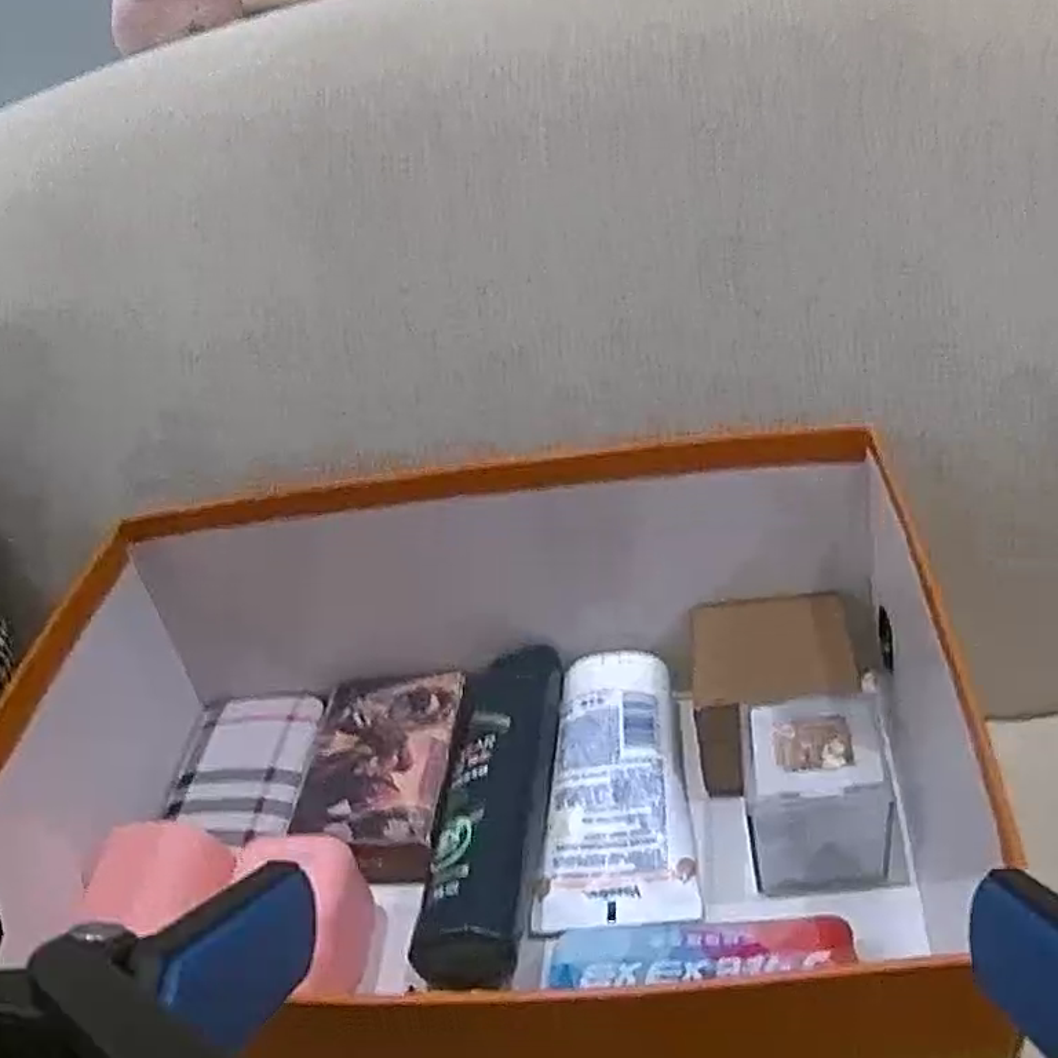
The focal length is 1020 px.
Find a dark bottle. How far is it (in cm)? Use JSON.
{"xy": [492, 830], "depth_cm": 30.0}
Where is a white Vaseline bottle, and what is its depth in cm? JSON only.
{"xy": [621, 835], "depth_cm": 31.0}
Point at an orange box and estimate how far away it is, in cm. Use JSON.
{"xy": [316, 587], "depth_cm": 36.4}
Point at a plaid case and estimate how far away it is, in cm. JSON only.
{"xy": [239, 780], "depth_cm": 35.4}
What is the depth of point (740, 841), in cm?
32.3
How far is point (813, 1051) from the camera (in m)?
0.19
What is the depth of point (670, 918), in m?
0.28
